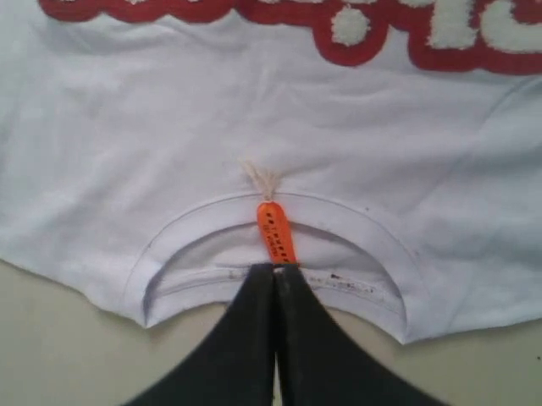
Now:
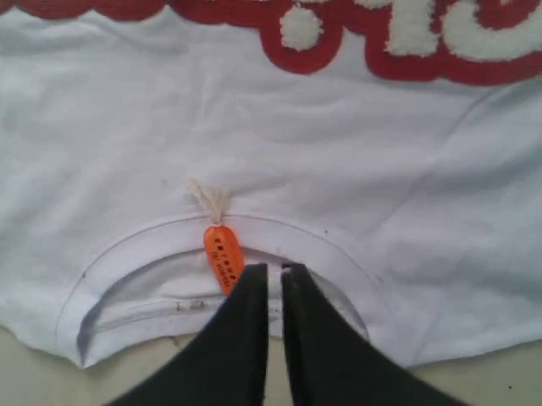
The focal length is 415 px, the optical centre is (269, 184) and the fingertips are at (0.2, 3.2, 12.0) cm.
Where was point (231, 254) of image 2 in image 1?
[279, 228]
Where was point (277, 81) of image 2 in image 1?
[327, 73]
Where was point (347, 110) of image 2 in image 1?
[390, 98]
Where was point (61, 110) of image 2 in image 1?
[137, 101]
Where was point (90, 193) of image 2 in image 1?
[158, 172]
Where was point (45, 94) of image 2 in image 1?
[124, 87]
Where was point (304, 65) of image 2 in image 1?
[352, 58]
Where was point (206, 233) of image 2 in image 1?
[259, 209]
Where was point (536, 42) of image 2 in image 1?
out of view
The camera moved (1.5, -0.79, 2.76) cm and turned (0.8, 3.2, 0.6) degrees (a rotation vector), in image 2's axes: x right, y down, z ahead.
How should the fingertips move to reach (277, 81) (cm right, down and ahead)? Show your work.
Same point in image 1: (327, 73)
Lens distortion: small
Without the rotation = (327, 73) rotated by (-0.8, -3.2, -0.6) degrees = (302, 79)
Parallax in x = 302 - 277 = 25 px
Pixels from centre = 302 - 269 = 33 px
Depth = (focal length · move right - pixels from centre · move ahead) / parallax = (415 · 1.5 - 33 · 2.76) / 25 = (622.5 - 91.08) / 25 = 531.42 / 25 = 21.3 cm
Right of the camera = (x - centre x) · depth / focal length = (277 - 269) · 21.3 / 415 = 0.4 cm
Down from the camera = (y - centre y) · depth / focal length = (81 - 184) · 21.3 / 415 = -5.3 cm
Offset = (right, down, depth) - fingertips = (0.4, -5.3, 21.3) - (0.2, 3.2, 12.0) = (0.2, -8.5, 9.3) cm
Would closing now pinch that exact spot? no
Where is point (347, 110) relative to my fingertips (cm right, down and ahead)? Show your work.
Same point in image 1: (390, 98)
Lens distortion: small
Without the rotation = (390, 98) rotated by (-0.8, -3.2, -0.6) degrees = (364, 104)
Parallax in x = 364 - 347 = 17 px
Pixels from centre = 364 - 269 = 95 px
Depth = (focal length · move right - pixels from centre · move ahead) / parallax = (415 · 1.5 - 95 · 2.76) / 17 = (622.5 - 262.2) / 17 = 360.3 / 17 = 21.2 cm
Right of the camera = (x - centre x) · depth / focal length = (347 - 269) · 21.2 / 415 = 4.0 cm
Down from the camera = (y - centre y) · depth / focal length = (110 - 184) · 21.2 / 415 = -3.8 cm
Offset = (right, down, depth) - fingertips = (4.0, -3.8, 21.2) - (0.2, 3.2, 12.0) = (3.8, -7.0, 9.2) cm
Would closing now pinch that exact spot? no
